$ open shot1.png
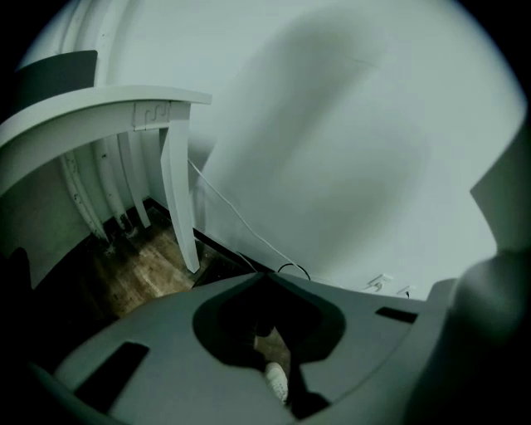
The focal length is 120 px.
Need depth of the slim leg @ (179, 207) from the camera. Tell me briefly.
About 30.8 cm from the camera.

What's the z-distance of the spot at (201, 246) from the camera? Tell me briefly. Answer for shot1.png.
Roughly 71.0 cm.

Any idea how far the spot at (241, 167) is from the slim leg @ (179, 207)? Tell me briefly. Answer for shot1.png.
roughly 22.7 cm

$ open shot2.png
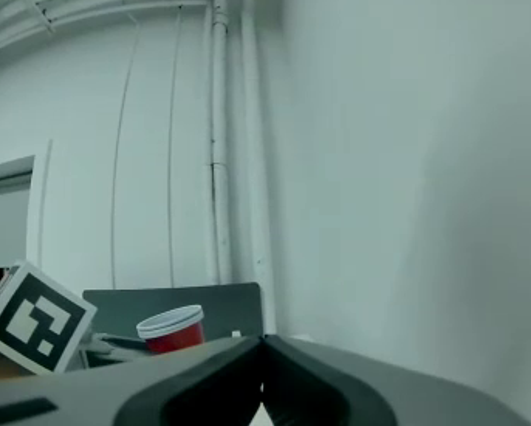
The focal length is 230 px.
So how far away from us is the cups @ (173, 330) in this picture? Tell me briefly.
22.3 cm.

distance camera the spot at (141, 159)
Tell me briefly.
113.7 cm or so.

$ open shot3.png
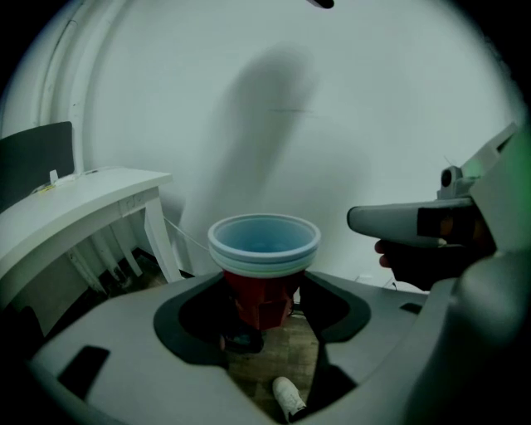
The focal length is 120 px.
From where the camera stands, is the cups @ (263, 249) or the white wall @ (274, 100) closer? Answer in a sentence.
The cups are in front.

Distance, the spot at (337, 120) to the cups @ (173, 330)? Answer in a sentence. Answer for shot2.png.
It comes to 77.4 cm.

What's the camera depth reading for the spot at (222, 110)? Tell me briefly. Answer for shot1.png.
Somewhere near 31.5 cm.

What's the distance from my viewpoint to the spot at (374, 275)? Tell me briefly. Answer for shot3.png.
Somewhere near 50.0 cm.

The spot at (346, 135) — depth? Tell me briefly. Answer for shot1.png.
Maybe 25.6 cm.

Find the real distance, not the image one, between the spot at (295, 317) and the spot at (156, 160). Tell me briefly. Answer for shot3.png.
Roughly 112.0 cm in a straight line.

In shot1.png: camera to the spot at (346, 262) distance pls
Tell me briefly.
Depth: 46.3 cm.

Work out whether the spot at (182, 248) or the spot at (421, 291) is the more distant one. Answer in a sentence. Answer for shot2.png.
It would be the spot at (182, 248).

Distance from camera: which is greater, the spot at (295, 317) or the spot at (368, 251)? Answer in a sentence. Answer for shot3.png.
The farther one is the spot at (295, 317).

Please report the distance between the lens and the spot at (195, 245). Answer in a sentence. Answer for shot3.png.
The depth is 56.2 cm.

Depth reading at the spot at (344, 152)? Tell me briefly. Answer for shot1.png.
Depth: 28.2 cm.

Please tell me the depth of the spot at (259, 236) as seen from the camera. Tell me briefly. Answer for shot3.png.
Depth: 10.0 cm.

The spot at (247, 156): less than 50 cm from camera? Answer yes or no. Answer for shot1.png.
Yes.

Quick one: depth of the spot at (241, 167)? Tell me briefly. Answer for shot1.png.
40.0 cm from the camera.

